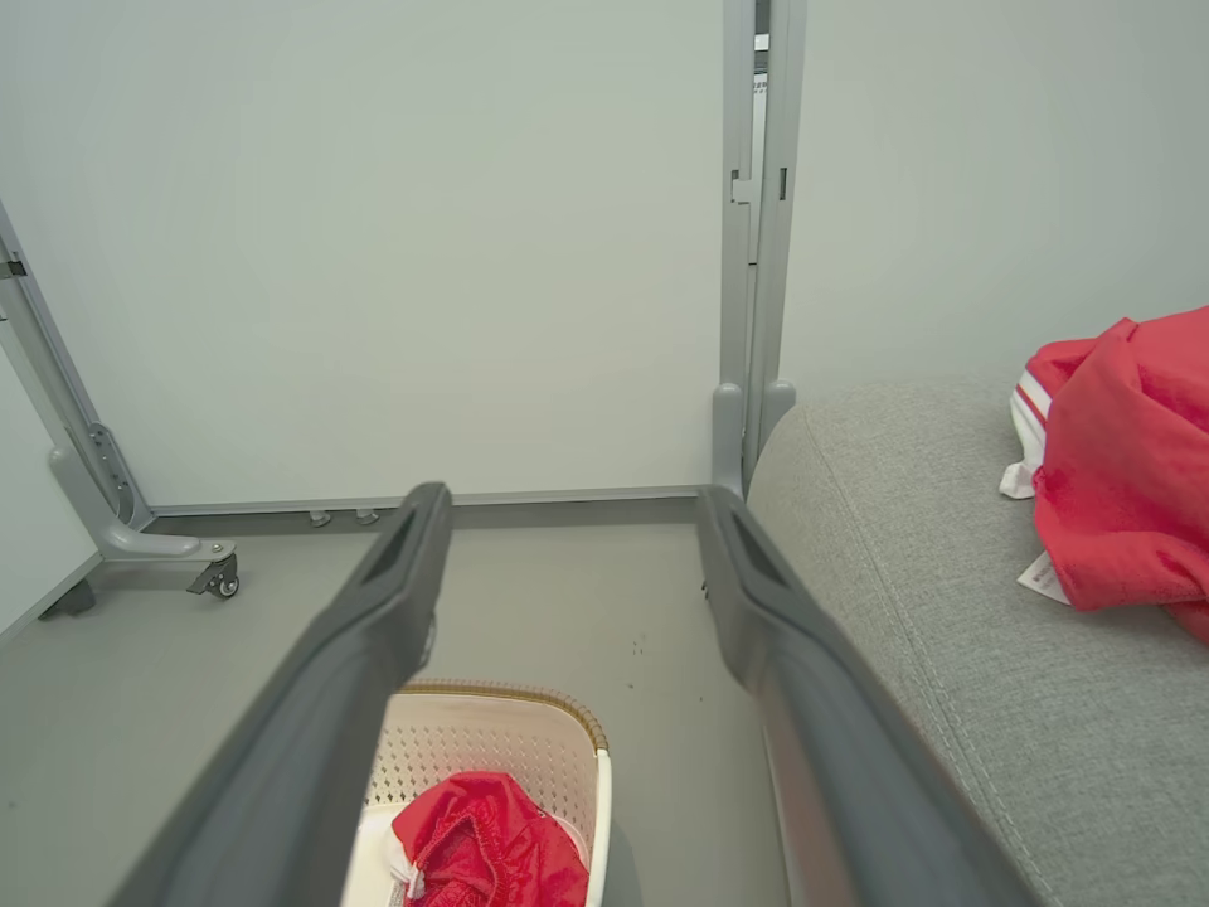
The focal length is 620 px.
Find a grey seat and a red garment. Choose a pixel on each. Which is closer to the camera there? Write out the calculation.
Grey seat: at (1147, 757), depth: about 21.6 cm
Red garment: at (493, 852), depth: about 49.6 cm
Comparison: 21.6 < 49.6
Answer: grey seat
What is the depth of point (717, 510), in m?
0.104
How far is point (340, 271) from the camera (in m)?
0.814
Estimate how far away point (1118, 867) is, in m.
0.196
